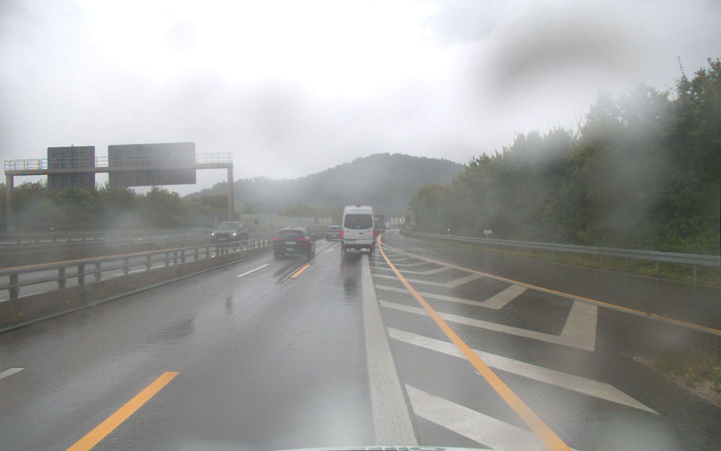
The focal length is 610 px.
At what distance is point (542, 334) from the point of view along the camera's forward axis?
887 centimetres

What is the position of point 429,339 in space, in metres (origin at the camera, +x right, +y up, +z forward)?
(0.85, -1.52, 8.26)

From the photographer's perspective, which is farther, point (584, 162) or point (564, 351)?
point (584, 162)

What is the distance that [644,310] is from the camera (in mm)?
11579

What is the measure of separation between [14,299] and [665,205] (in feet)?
85.7

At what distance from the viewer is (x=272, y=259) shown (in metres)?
27.7

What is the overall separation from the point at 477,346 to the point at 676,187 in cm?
2179

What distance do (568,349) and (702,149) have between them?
20.3 metres

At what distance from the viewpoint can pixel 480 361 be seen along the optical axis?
703 centimetres

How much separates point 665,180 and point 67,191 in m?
73.0

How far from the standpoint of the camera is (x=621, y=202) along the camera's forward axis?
3144 centimetres

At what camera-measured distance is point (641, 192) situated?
28.8 meters

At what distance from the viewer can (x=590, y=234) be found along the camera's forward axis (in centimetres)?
3266

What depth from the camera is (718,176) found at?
23.3 metres

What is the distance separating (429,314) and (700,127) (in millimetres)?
20547

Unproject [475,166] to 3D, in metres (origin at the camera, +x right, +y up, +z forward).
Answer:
(9.96, 4.84, 55.35)

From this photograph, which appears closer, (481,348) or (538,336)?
(481,348)

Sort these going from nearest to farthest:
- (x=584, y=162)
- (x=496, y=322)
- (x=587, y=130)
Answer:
(x=496, y=322)
(x=584, y=162)
(x=587, y=130)

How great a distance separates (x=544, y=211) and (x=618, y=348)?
29415 mm

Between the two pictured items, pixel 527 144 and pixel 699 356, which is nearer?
pixel 699 356

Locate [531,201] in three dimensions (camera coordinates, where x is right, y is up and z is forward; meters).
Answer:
(11.81, 1.37, 43.34)

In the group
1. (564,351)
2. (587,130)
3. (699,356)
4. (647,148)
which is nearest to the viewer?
(699,356)

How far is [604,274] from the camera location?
1003 inches
